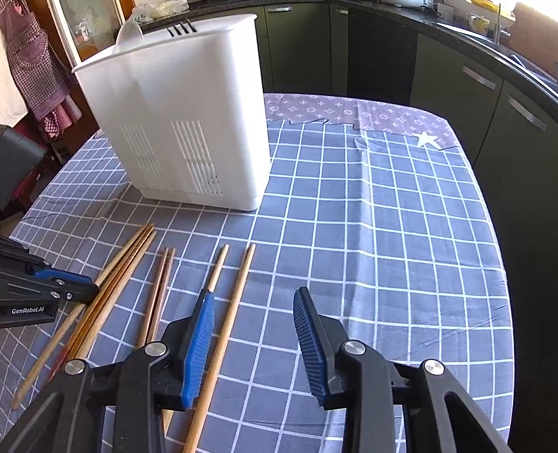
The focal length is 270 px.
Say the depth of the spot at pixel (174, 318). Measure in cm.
~18.3 cm
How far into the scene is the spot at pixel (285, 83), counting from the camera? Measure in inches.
~65.5 in
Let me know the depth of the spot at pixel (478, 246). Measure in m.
~0.203 m
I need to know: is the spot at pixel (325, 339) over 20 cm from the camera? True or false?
false
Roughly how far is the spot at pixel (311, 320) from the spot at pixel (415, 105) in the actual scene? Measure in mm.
~1061 mm
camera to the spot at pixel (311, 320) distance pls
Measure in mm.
~98 mm
